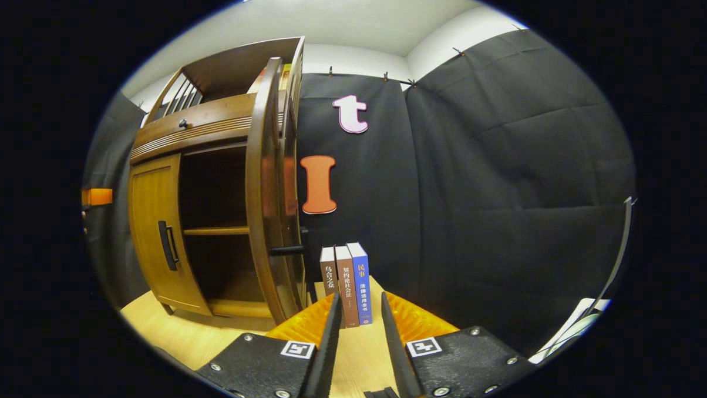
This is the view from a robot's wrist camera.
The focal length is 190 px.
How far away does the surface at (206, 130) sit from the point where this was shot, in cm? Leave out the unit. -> 32.9
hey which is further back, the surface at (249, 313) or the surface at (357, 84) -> surface at (357, 84)
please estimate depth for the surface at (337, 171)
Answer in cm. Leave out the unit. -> 98.0
